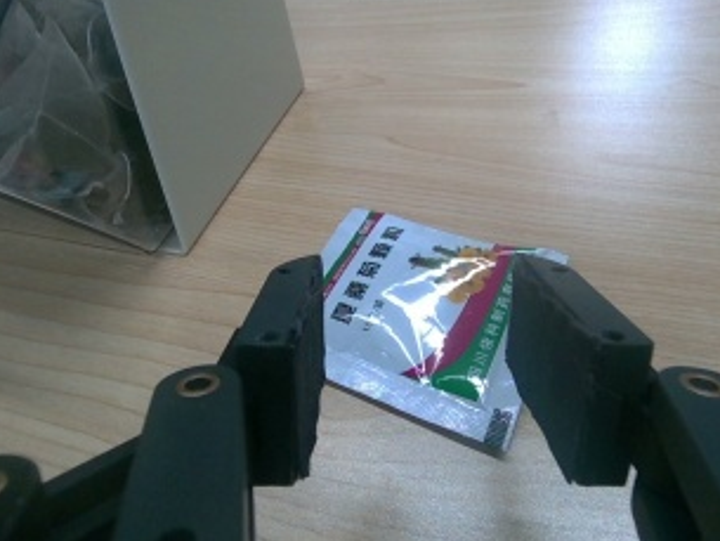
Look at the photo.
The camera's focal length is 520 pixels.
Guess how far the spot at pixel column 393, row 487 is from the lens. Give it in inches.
5.5in
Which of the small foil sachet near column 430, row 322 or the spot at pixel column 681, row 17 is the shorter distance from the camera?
The small foil sachet near column 430, row 322
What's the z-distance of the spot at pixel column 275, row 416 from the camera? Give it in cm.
7.3cm
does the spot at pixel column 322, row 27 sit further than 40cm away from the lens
No
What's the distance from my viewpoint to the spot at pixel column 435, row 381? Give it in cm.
15.2cm
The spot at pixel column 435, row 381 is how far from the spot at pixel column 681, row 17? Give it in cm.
25.6cm
